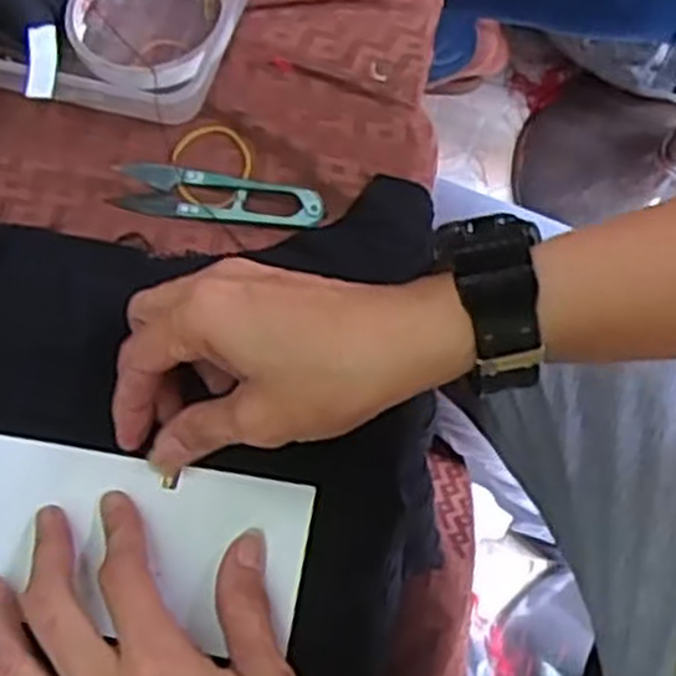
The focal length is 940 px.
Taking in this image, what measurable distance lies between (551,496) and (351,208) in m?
0.215

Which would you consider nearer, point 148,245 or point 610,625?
point 148,245

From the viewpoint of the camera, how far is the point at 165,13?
490mm

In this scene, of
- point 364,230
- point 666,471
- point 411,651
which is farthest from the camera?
point 411,651

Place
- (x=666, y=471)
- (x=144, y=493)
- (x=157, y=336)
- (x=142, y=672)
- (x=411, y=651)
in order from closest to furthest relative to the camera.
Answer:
(x=142, y=672), (x=157, y=336), (x=144, y=493), (x=666, y=471), (x=411, y=651)

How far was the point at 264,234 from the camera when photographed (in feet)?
1.461

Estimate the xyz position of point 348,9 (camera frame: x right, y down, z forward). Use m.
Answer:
(0.006, -0.175, 0.489)

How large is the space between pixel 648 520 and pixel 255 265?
25.8 centimetres

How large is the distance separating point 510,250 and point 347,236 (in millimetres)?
121

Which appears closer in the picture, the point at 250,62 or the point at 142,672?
the point at 142,672

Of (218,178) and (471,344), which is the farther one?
(218,178)

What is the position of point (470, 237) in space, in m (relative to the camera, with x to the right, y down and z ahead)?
(0.048, -0.037, 0.339)

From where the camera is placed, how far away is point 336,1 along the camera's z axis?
1.606 ft

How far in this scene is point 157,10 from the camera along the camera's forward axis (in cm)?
49.0

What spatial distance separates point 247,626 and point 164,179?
214mm

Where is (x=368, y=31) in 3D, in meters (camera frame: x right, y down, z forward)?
(0.016, -0.161, 0.483)

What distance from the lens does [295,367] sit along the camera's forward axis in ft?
1.109

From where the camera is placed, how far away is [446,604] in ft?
2.439

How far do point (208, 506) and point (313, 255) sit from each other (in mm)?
123

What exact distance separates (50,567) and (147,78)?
236 millimetres

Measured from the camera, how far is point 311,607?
27.81 inches

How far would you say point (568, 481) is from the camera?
0.529m

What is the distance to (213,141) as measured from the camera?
1.523ft
